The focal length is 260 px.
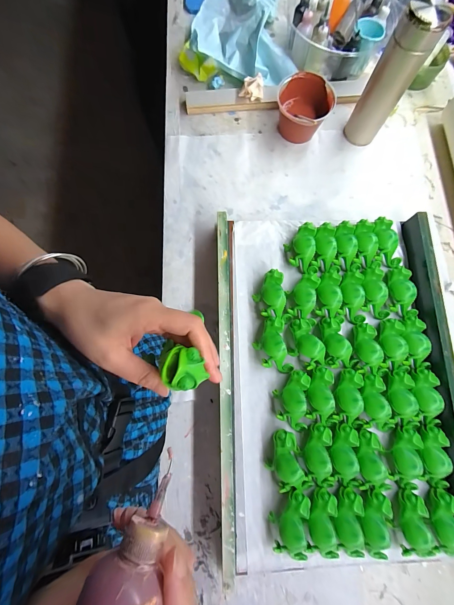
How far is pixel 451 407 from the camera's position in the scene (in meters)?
0.41

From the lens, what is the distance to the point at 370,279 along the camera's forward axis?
0.47 m

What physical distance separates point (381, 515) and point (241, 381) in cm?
28.7

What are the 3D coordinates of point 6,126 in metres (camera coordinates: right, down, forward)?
(-1.196, -0.951, 1.494)

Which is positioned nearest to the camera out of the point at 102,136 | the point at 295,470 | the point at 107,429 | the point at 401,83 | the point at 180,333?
the point at 180,333

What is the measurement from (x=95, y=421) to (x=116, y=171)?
1.70 metres

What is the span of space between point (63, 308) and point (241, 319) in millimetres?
316

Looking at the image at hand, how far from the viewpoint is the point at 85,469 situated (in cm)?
20.0

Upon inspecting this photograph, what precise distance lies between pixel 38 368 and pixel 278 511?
424 mm

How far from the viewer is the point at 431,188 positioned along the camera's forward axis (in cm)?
56.8

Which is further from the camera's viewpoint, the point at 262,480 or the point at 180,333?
the point at 262,480

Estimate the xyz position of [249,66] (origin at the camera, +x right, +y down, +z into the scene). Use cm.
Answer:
(5.3, -53.4, 61.2)

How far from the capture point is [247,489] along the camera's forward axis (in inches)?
16.32

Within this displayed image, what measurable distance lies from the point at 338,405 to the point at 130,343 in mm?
368

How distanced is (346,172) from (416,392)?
0.46 m

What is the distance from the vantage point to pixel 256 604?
0.38 m

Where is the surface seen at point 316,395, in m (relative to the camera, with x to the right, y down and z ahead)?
(0.150, 0.155, 0.424)

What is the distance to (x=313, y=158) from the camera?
1.909 ft

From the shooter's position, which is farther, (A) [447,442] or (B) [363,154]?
(B) [363,154]

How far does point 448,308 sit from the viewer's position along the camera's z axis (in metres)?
0.50

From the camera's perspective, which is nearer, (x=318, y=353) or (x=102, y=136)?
(x=318, y=353)

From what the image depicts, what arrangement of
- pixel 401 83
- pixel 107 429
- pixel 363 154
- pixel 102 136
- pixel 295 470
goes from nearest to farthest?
pixel 107 429 < pixel 295 470 < pixel 401 83 < pixel 363 154 < pixel 102 136

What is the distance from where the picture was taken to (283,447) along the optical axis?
403 mm
